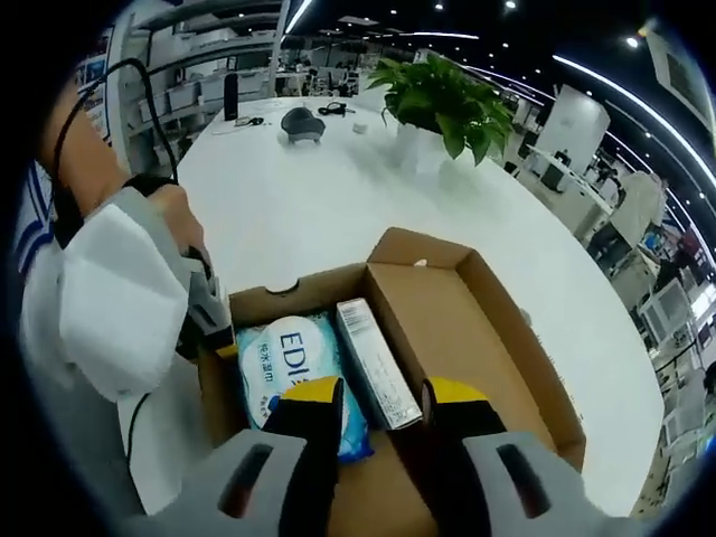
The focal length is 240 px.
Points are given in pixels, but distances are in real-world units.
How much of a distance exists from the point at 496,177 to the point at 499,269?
54.5 cm

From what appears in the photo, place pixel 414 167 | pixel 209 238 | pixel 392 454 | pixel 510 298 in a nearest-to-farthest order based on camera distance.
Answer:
1. pixel 392 454
2. pixel 510 298
3. pixel 209 238
4. pixel 414 167

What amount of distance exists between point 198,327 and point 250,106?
1.29 meters

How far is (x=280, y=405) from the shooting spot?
0.08 meters

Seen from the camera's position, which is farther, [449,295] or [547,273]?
[547,273]

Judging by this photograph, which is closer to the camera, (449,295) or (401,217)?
(449,295)

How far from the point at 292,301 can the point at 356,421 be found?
11.0cm

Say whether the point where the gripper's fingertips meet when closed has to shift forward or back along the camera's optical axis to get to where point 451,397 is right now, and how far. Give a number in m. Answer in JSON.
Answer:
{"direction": "back", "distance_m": 0.045}

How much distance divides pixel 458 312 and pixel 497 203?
496 millimetres

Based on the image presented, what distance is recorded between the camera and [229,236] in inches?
12.15

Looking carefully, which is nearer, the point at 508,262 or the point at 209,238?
the point at 209,238

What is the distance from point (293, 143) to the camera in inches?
22.27

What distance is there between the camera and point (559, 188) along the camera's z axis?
119.54 inches

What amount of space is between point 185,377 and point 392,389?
21.8 centimetres

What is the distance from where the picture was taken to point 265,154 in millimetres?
499

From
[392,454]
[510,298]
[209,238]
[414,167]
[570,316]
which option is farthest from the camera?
[414,167]

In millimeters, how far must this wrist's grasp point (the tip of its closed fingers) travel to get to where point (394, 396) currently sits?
48

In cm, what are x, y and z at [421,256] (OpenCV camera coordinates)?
(4.7, -1.7, 24.1)

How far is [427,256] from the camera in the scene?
0.25 m

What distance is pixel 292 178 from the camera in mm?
441

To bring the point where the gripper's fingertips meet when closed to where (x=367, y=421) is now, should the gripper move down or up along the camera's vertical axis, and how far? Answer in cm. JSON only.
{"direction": "down", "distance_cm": 7.9}

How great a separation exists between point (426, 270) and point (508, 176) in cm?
84.9

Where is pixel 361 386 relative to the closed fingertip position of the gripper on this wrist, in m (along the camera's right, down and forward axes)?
(-0.023, 0.037, 0.050)

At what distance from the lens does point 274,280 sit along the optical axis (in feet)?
0.92

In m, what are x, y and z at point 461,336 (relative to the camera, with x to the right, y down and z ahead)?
(0.080, 0.059, 0.207)

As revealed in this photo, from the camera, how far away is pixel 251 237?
316 mm

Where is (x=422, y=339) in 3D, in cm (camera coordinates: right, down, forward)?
(3.5, 5.0, 17.3)
